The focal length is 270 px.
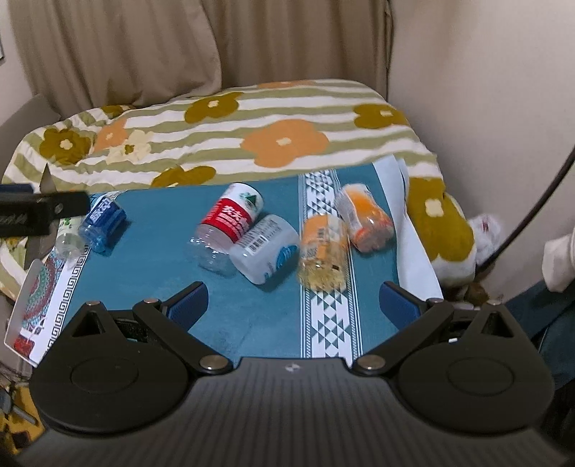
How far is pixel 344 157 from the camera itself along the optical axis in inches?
29.73

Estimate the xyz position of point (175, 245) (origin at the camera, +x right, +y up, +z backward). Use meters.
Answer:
(-0.177, -0.033, -0.382)

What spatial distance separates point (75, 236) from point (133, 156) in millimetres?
677

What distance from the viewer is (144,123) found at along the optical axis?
1039mm

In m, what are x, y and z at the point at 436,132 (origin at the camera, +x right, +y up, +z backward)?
(0.550, 0.349, -0.873)

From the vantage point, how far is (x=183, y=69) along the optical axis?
1.12 meters

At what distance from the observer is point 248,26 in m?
1.05

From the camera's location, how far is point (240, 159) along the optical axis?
0.80 meters

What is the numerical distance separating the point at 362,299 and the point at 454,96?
2.613 ft

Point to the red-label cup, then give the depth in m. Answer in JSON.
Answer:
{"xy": [228, 230], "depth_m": 0.327}

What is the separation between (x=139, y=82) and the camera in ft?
3.90

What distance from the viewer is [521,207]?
50.1 centimetres

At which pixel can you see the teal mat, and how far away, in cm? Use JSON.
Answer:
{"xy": [251, 323], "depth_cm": 29.9}

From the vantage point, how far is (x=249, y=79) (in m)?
1.27

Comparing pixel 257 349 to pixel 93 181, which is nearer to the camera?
pixel 257 349

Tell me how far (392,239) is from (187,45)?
1.28 m

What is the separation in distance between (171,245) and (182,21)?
1165 mm

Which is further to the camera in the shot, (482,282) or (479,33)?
(482,282)

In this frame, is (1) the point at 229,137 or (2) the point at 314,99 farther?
(2) the point at 314,99
